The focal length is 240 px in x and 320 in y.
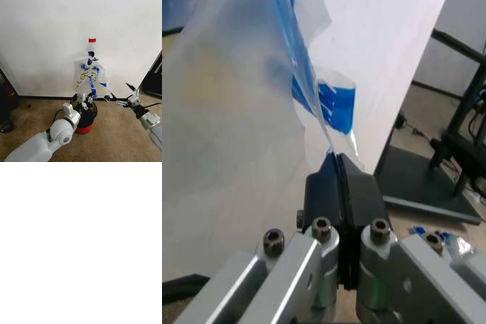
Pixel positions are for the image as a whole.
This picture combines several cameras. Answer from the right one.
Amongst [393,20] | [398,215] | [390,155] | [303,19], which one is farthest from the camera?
[390,155]

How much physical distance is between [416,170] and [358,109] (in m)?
0.932

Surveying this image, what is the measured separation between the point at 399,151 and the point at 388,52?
39.70 inches

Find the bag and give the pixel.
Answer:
[217, 136]

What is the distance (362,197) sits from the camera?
4.29 inches

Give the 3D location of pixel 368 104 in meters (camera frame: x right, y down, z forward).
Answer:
(0.106, -0.103, 0.573)

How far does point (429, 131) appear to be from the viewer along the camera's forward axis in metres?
2.263

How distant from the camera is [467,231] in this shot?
4.119ft

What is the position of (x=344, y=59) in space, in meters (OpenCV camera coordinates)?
(0.040, -0.153, 0.475)

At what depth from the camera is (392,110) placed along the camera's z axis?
0.634 metres

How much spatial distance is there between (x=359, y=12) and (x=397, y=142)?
55.78 inches

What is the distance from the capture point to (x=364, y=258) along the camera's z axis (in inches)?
3.48

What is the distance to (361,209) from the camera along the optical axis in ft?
0.333

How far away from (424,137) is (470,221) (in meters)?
0.939

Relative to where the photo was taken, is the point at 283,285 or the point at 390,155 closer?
the point at 283,285

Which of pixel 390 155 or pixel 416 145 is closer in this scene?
pixel 390 155

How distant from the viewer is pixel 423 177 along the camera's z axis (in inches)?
52.52

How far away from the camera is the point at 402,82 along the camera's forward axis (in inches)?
23.71
